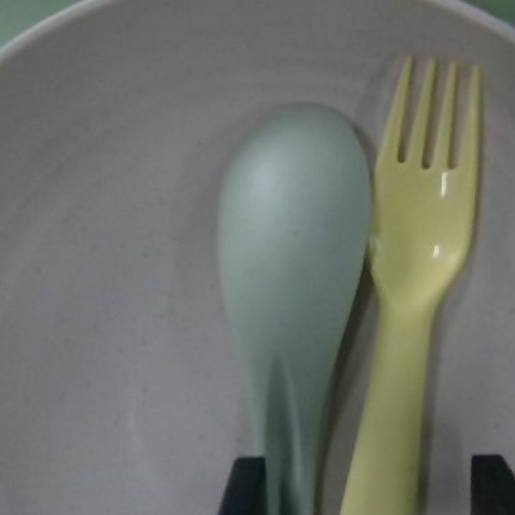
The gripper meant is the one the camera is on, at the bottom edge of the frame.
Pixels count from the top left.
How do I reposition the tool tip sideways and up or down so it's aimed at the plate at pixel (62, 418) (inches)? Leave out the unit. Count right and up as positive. [-3.1, 0.6]
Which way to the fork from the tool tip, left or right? right
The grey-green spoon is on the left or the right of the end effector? left
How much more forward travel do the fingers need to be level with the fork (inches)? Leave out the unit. 0.2
